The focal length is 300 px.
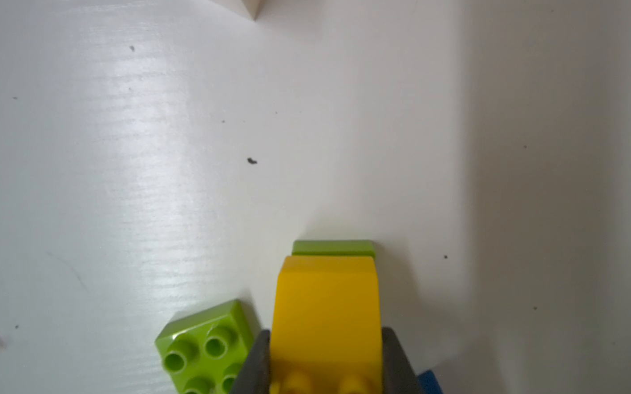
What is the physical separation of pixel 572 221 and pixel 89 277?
0.19m

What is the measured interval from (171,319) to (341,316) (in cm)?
7.4

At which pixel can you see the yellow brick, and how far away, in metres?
(327, 298), 0.092 metres

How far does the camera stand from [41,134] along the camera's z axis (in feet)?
0.34

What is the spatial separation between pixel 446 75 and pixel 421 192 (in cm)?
4.1

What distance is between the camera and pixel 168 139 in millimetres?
106

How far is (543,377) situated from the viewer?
0.14 meters

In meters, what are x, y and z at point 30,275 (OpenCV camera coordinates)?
(-0.107, 0.027, 0.115)

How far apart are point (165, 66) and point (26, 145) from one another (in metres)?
0.06

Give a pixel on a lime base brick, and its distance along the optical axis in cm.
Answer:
(334, 247), 11.4 cm

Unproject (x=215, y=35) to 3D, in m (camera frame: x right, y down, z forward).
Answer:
(-0.034, -0.051, 0.099)

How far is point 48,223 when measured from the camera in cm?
11.1

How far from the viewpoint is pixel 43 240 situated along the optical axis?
11.2cm

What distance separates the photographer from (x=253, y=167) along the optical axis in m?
0.11

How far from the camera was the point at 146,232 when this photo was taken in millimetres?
114

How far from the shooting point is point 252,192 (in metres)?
0.11
